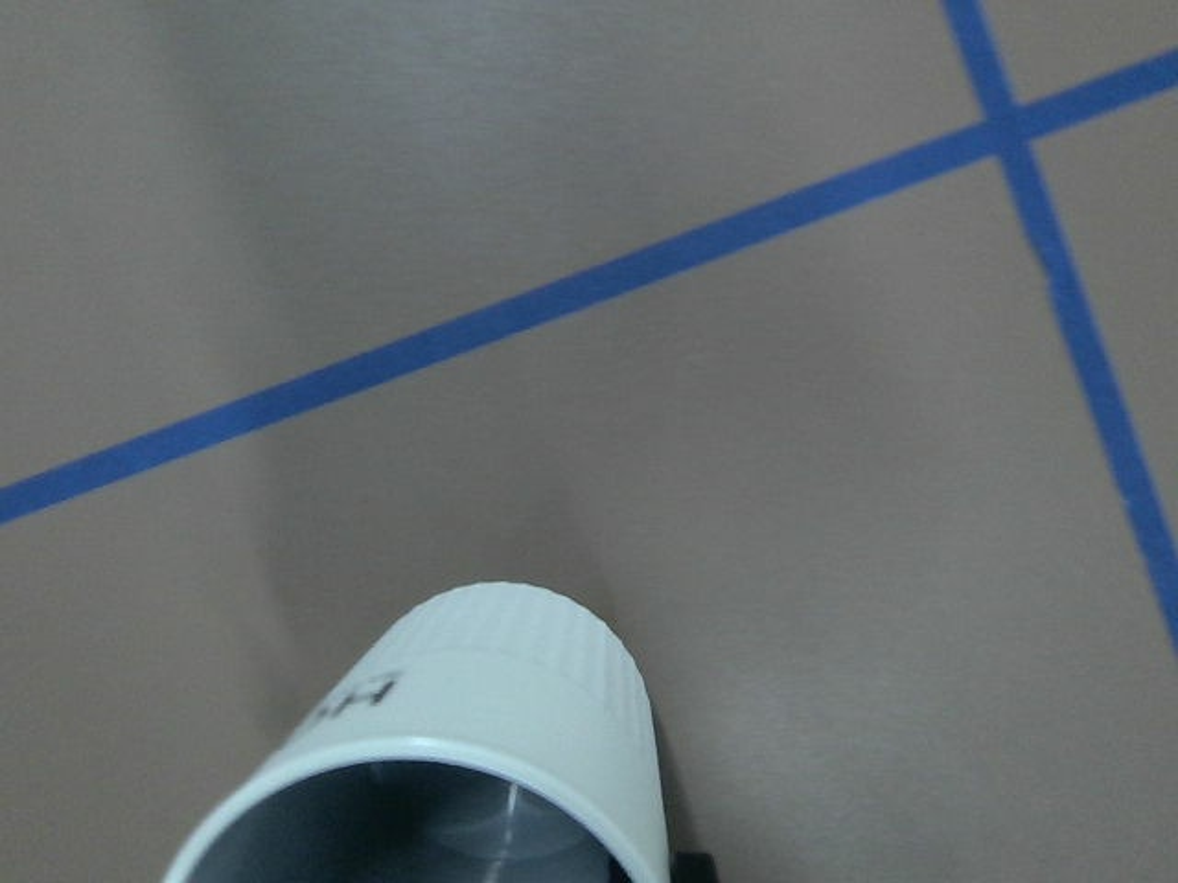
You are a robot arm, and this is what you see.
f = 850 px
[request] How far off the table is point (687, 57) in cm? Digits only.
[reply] 0.0
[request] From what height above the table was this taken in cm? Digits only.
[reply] 24.4
